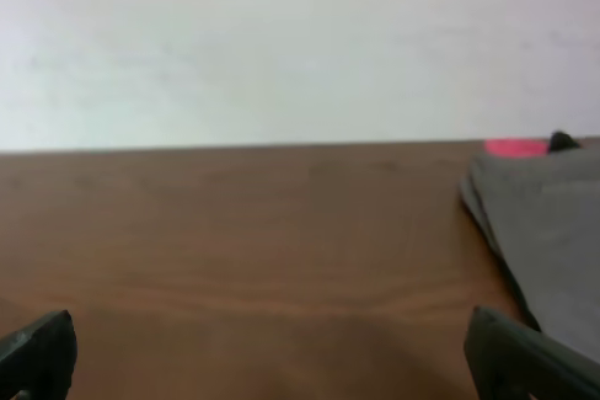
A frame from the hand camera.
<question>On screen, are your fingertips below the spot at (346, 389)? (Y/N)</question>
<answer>N</answer>
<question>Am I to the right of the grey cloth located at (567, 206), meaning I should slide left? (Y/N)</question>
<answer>N</answer>
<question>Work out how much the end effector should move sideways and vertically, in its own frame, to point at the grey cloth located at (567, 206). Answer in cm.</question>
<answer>right 27.0 cm, down 8.5 cm</answer>
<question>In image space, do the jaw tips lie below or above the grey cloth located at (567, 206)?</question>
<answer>below</answer>
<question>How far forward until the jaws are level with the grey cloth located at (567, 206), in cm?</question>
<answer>approx. 25.2 cm</answer>
